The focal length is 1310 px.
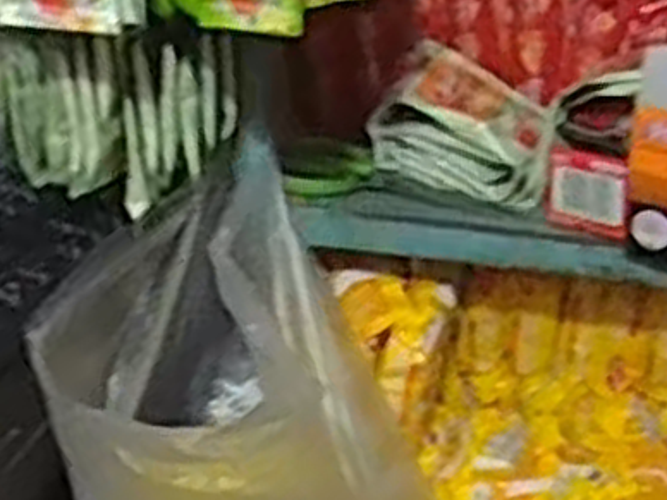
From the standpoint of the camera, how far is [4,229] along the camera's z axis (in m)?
0.69

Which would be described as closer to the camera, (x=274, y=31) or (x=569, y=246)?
(x=274, y=31)

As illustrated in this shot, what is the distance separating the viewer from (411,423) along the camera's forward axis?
81.2 cm

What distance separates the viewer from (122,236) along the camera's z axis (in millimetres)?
687

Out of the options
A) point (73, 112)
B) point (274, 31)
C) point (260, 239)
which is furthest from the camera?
point (260, 239)

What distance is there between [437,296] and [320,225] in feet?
0.28

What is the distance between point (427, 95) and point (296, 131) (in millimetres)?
110

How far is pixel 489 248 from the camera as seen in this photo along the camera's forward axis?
760 millimetres

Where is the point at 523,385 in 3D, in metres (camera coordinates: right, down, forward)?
(0.128, 0.092, 0.894)

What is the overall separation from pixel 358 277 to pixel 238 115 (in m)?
0.15

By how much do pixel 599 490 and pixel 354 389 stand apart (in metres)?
0.17

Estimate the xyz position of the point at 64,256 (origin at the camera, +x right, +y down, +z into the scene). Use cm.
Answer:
(-13.8, 0.3, 66.7)

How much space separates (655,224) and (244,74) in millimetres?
231

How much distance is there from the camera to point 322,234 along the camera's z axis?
0.78 metres

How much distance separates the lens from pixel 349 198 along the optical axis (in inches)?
31.06

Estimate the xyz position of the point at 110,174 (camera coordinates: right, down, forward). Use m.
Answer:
(-0.113, -0.038, 0.667)

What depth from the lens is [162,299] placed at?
0.72 metres

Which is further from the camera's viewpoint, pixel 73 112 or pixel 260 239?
pixel 260 239

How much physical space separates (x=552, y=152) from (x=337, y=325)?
15.7cm

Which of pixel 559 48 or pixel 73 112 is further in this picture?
pixel 559 48

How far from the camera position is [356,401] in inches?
30.24

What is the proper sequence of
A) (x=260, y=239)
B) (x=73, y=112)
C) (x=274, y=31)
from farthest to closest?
1. (x=260, y=239)
2. (x=73, y=112)
3. (x=274, y=31)

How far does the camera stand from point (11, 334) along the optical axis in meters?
0.62
